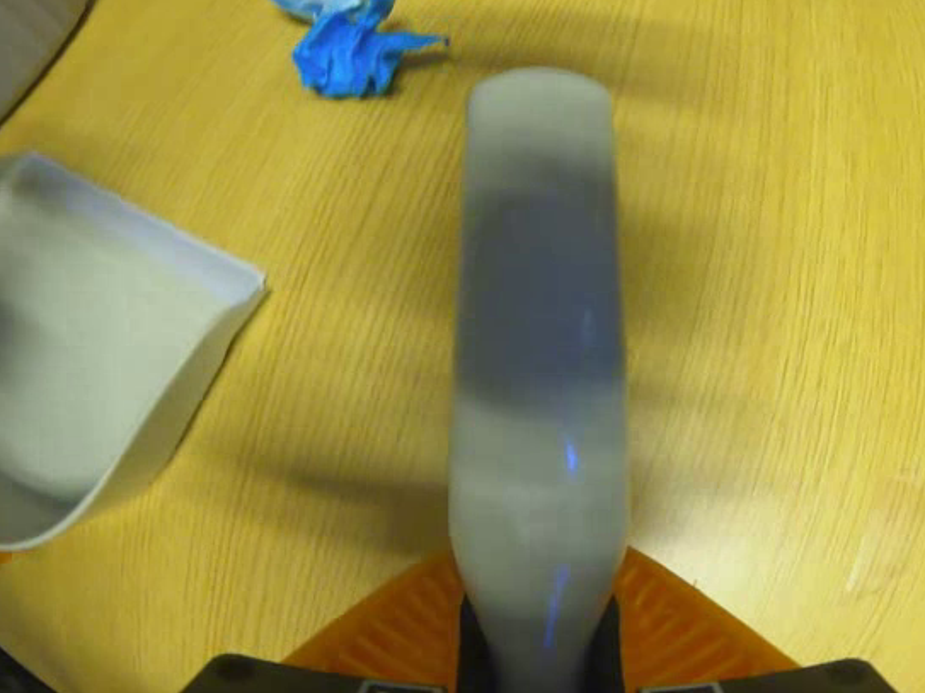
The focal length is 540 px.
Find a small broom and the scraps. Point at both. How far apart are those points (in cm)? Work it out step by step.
Small broom: at (539, 339), depth: about 10.5 cm
Scraps: at (343, 33), depth: about 18.3 cm
Gap in the image plane: about 15.7 cm
Depth gap = 18.3 - 10.5 = 7.8 cm
Straight-line distance = sqrt(gap in the image plane^2 + depth gap^2) = sqrt(15.7^2 + 7.8^2) = 17.5 cm
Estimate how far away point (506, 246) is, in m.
0.110
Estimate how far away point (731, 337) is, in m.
0.183
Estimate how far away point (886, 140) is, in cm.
19.8
